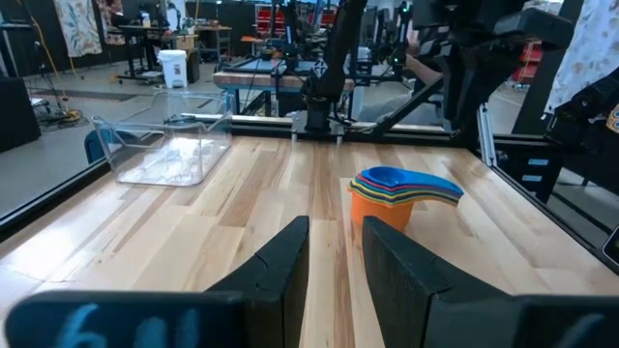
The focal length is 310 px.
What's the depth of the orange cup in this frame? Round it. Approx. 0.38 m
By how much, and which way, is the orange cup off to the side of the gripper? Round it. Right by 0.09 m
